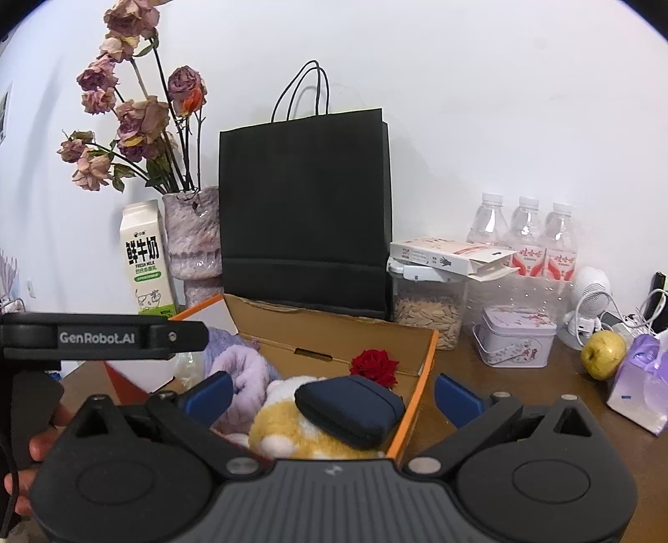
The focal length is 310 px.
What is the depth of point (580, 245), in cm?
39.8
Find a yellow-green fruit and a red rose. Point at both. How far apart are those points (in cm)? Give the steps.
Yellow-green fruit: pixel (597, 353), depth ≈ 29.7 cm
Red rose: pixel (374, 364), depth ≈ 34.1 cm
Gap across the image ≈ 30.2 cm
Depth gap = 34.1 - 29.7 = 4.4 cm
Straight-line distance = sqrt(gap across the image^2 + depth gap^2) = sqrt(30.2^2 + 4.4^2) = 30.5 cm
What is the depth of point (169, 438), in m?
0.067
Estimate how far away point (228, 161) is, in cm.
40.4
